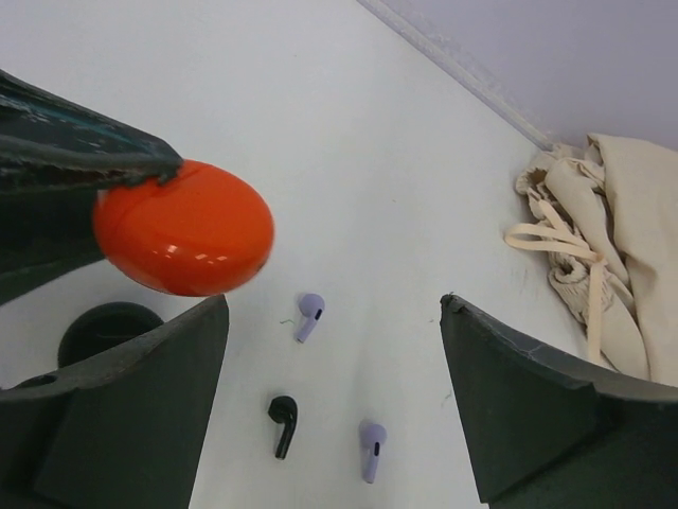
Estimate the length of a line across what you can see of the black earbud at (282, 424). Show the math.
Physical size ≈ 3.3 cm
Opposite edges: (282, 396), (282, 459)
Size in pixels = 459 − 396 = 63 px
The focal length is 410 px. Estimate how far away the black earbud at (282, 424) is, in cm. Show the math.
Distance = focal length × physical size ÷ size in pixels = 410 × 3.3 ÷ 63 = 21.5 cm
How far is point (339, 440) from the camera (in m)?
0.248
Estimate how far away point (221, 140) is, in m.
0.292
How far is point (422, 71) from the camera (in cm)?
47.9
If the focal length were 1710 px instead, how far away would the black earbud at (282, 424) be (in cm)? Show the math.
Distance = focal length × physical size ÷ size in pixels = 1710 × 3.3 ÷ 63 = 89.6 cm
